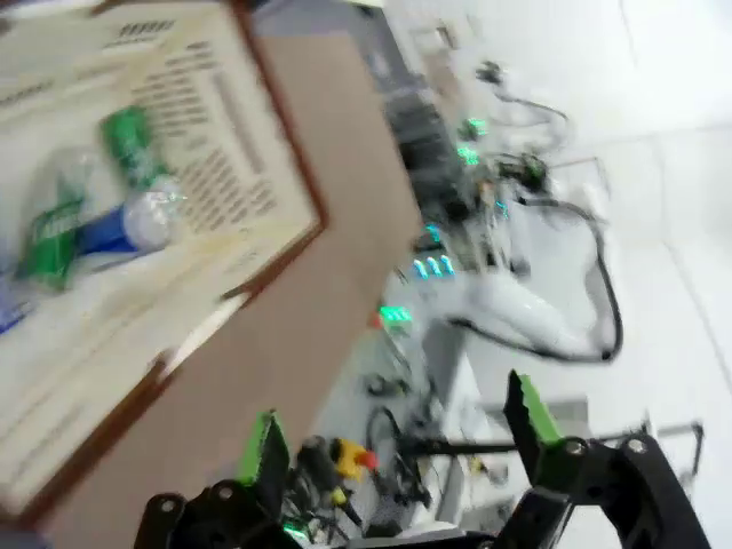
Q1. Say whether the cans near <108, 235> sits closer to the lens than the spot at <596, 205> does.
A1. Yes

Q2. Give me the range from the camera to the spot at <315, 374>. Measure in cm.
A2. The camera is 68.3cm from the spot at <315, 374>.

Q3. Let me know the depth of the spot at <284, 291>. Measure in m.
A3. The depth is 0.644m.

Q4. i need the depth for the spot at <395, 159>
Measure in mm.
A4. I'd estimate 1133mm.

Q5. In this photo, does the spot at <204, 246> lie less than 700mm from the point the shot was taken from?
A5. Yes

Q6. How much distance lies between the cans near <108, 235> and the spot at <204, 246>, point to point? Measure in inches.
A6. 7.1in or so.

